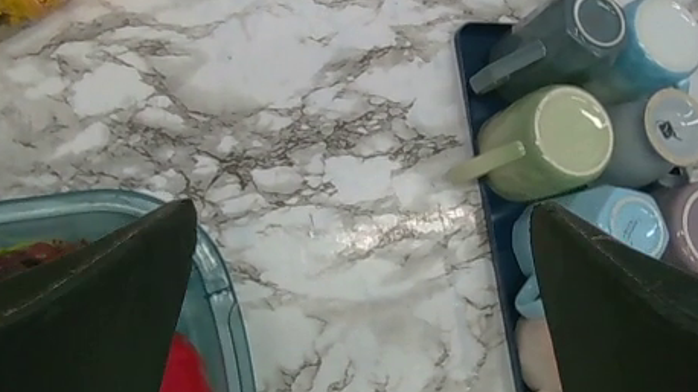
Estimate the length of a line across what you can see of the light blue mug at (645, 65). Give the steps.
Real span ~ 9.6 cm
Edge pixels: (628, 99), (679, 3)
Apparent span = sqrt((679 - 628)**2 + (99 - 3)**2) = 109 px
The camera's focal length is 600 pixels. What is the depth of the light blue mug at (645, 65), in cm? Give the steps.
Depth = focal length * real span / apparent span = 600 * 9.6 / 109 = 52.8 cm
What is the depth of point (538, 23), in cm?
49.6
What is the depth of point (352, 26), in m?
0.533
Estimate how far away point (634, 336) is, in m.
0.088
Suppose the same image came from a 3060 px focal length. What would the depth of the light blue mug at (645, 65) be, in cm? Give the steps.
Depth = focal length * real span / apparent span = 3060 * 9.6 / 109 = 269.5 cm
